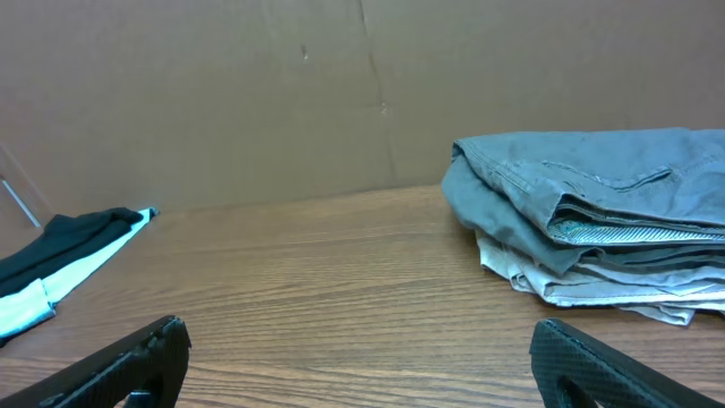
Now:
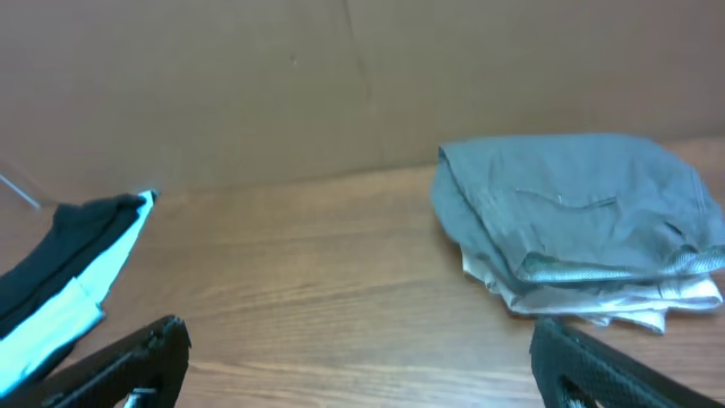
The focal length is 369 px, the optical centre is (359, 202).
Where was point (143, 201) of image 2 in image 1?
[139, 217]
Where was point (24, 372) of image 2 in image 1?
out of view
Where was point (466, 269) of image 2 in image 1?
[484, 263]
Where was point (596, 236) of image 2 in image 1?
[651, 208]
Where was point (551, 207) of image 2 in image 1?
[587, 178]
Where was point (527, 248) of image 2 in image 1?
[559, 193]
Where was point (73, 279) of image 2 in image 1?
[37, 280]
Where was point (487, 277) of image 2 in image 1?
[512, 269]
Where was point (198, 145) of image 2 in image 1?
[203, 154]
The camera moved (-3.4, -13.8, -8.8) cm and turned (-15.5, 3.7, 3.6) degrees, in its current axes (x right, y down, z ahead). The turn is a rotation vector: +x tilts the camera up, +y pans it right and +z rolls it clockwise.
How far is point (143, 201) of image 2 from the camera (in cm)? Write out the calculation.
Same point in image 1: (139, 217)
Lens distortion: small
Corrected for the turn = (139, 217) rotated by (15.5, -3.7, -3.6) degrees = (98, 130)
Disparity in y = 130 − 201 = -71 px
Pixels from centre = 130 − 202 = -72 px
Depth = (focal length × move down − pixels from centre × move ahead) ÷ disparity = (369 × (-13.8) − (-72) × (-8.8)) ÷ (-71) = (-5092.2 − 633.6) ÷ (-71) = -5725.8 ÷ (-71) = 80.6 cm
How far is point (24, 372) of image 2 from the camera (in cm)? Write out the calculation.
Same point in image 1: out of view, so can't triangulate
Depth by eye ≈ 52.3 cm
